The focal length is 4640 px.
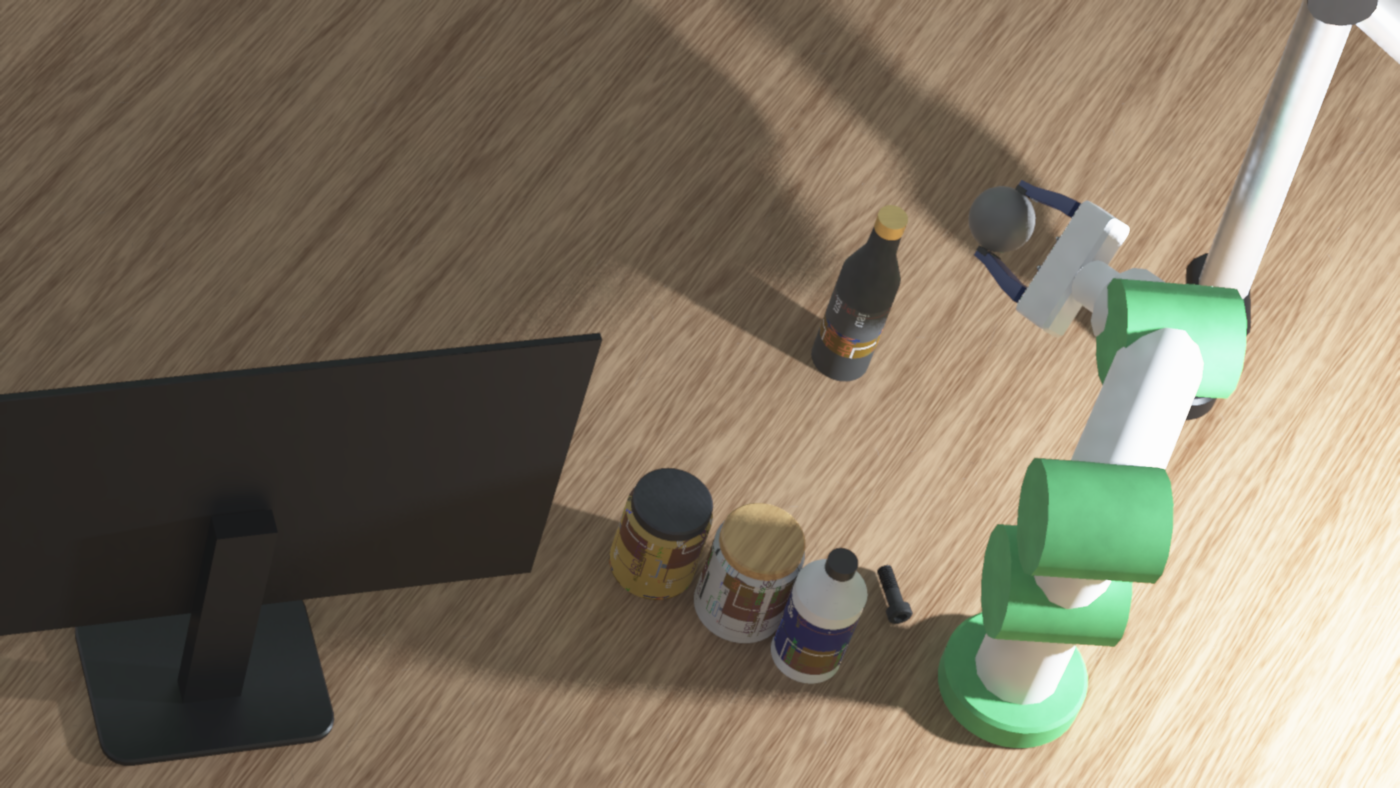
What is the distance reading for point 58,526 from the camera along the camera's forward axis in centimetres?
402.9

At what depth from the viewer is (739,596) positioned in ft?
14.398

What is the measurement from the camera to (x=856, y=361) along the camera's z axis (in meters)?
4.643

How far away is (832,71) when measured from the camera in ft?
16.114

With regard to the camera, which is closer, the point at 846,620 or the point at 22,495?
the point at 22,495

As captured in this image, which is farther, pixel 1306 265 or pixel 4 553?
pixel 1306 265

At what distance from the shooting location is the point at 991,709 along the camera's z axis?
442.5 centimetres

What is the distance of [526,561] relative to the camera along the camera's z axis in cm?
428.7

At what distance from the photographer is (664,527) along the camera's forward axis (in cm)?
437.6

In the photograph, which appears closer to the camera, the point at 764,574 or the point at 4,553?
the point at 4,553

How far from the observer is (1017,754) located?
444.3 cm

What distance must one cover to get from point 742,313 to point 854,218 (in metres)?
0.186

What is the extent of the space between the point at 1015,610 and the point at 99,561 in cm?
84.6

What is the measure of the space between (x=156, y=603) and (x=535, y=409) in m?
0.397

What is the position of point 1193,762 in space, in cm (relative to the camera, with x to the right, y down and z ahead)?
(47.6, 35.6, 447.9)

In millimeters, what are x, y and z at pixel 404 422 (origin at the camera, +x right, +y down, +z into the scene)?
(-257, 25, 4041)

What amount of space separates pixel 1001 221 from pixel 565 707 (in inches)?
26.53

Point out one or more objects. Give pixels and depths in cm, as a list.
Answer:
- jar [750,573]: 436.3 cm
- bottle [820,618]: 435.7 cm
